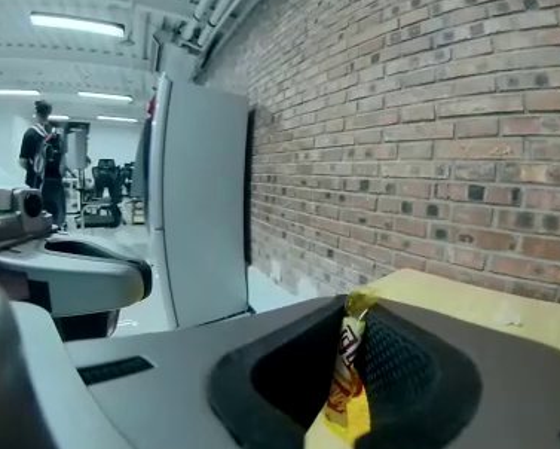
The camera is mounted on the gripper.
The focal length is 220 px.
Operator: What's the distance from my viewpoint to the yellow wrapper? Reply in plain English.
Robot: Depth: 0.10 m.
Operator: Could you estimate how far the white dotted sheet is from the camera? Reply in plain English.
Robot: I can't find the white dotted sheet in this picture.
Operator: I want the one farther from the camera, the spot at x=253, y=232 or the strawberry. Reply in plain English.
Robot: I can't see the strawberry here.
